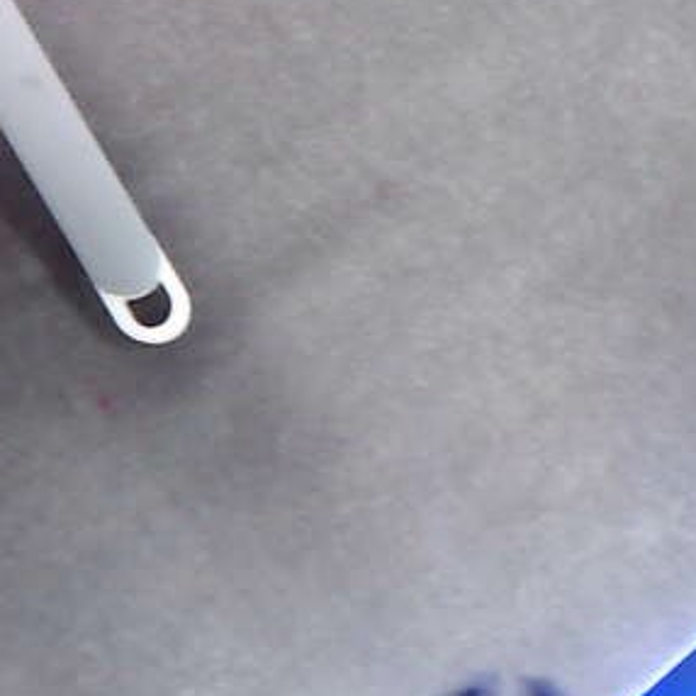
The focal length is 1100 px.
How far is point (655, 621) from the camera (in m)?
0.314
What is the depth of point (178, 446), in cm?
28.7
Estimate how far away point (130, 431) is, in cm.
28.5
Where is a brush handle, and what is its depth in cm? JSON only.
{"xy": [40, 142], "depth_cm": 27.2}
